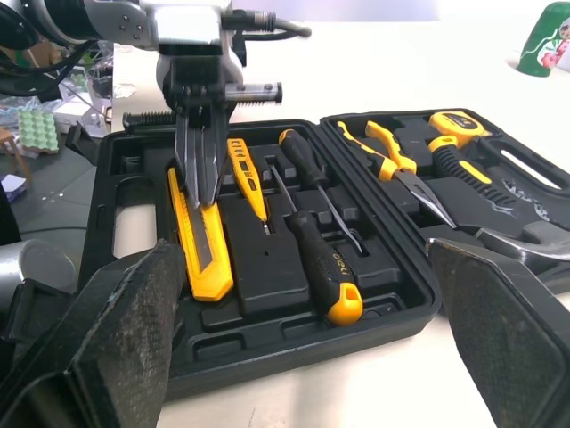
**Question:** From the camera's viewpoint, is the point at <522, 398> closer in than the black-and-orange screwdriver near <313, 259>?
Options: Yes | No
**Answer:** Yes

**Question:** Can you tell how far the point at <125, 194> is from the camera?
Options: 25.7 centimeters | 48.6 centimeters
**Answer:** 25.7 centimeters

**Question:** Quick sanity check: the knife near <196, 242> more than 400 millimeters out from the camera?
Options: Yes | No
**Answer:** No

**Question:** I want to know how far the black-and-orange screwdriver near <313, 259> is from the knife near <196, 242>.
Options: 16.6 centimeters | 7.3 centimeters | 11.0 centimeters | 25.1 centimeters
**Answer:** 7.3 centimeters

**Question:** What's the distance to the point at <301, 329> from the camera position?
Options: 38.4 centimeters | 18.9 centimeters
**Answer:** 18.9 centimeters

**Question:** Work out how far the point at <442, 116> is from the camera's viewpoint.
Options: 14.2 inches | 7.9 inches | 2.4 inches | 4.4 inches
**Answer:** 14.2 inches

